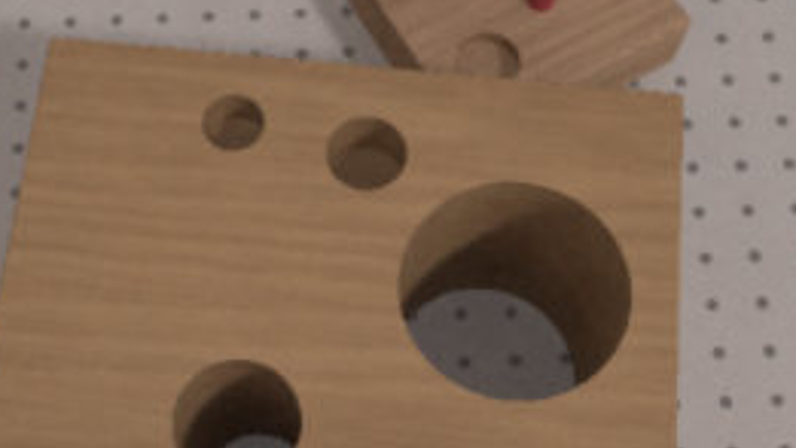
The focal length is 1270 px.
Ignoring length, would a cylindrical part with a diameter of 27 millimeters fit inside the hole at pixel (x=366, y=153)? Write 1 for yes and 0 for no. 0
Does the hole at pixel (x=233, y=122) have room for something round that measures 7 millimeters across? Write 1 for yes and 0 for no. 1
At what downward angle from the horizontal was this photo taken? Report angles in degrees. 68
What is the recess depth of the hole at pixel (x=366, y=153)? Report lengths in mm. 16
